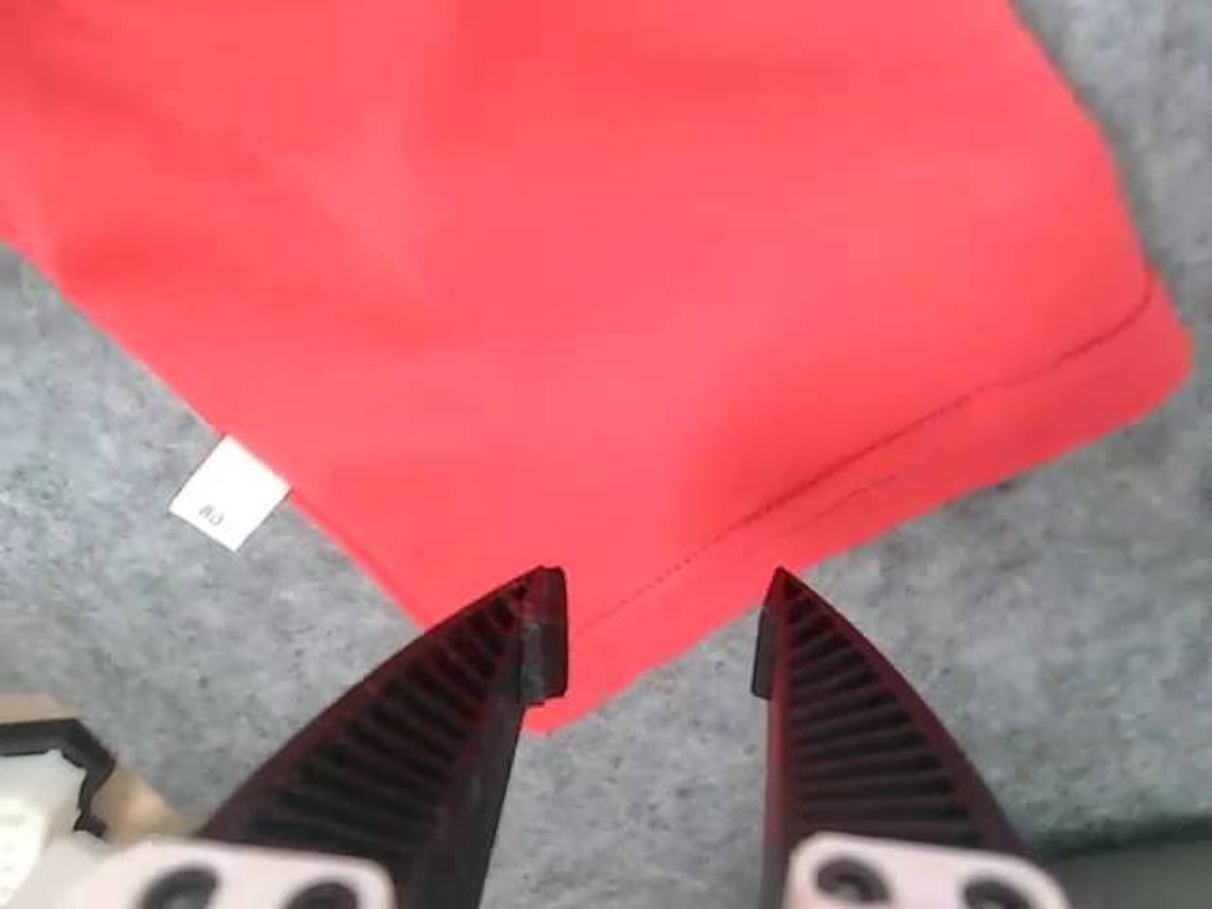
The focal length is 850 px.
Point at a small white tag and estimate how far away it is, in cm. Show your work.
Location: (230, 497)
Edges: (195, 470), (259, 523)
Size in pixels = sqrt((259 - 195)**2 + (523 - 470)**2) = 83 px
Real size ~ 1.7 cm
Depth = focal length * real size / size in pixels = 850 * 1.7 / 83 = 17.4 cm
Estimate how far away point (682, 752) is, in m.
0.208
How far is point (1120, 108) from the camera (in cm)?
14.5
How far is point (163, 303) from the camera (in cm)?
16.2
